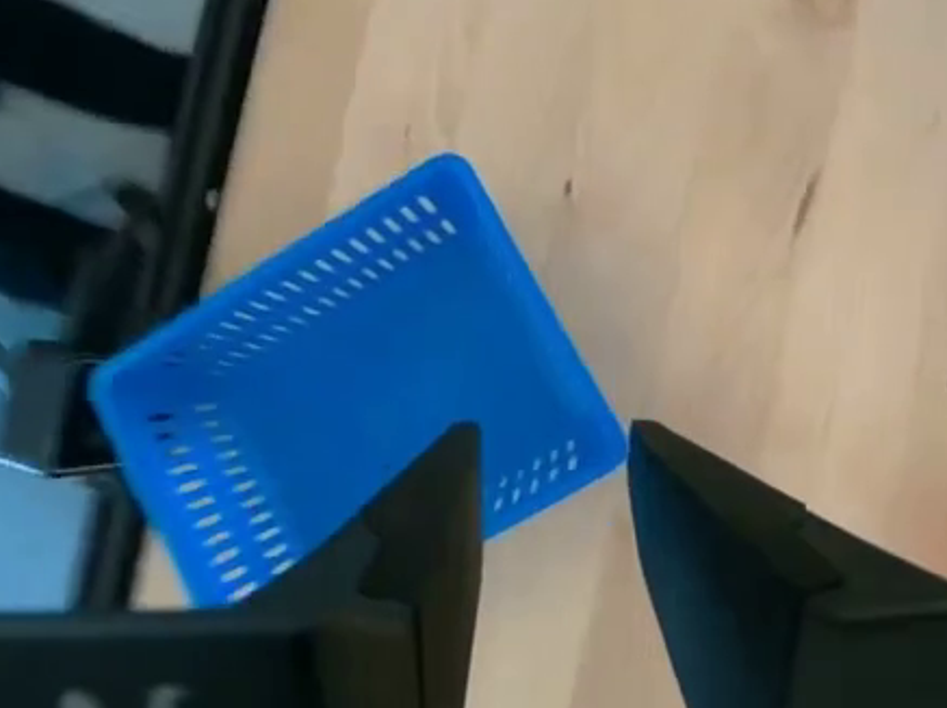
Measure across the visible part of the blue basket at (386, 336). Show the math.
True size ≈ 15.0 cm
Edges: (152, 525), (545, 301)
Size in pixels = sqrt((545 - 152)^2 + (525 - 301)^2) = 452 px
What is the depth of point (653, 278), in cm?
26.8
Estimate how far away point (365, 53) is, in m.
0.29
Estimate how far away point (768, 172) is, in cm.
26.2
